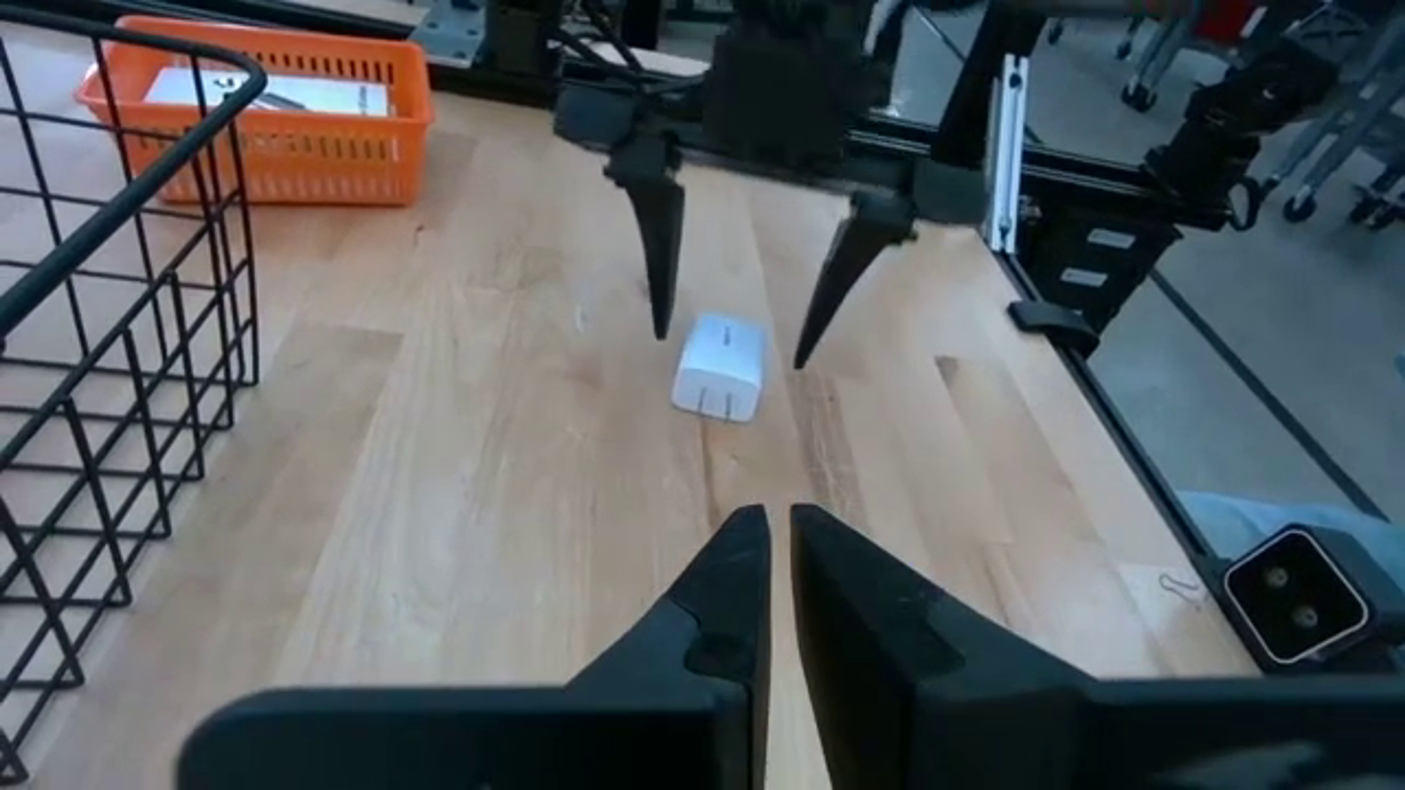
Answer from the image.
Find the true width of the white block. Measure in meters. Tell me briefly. Around 0.038 m, I'd say.
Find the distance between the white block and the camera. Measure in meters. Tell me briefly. Estimated at 0.321 m.
